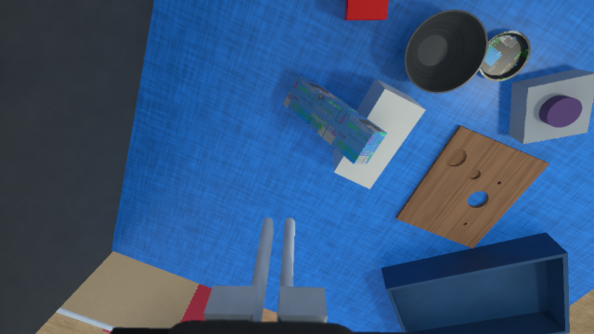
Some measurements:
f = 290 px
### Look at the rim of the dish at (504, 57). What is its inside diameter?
6.1 cm.

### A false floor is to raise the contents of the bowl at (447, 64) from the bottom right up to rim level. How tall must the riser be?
5.0 cm.

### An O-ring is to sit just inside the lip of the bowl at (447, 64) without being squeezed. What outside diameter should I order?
9.8 cm.

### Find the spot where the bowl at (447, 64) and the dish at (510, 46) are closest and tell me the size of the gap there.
2.1 cm.

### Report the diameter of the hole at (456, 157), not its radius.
3.3 cm.

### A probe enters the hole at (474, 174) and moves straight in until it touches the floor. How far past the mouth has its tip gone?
0.6 cm.

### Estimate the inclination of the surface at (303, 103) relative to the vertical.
47°.

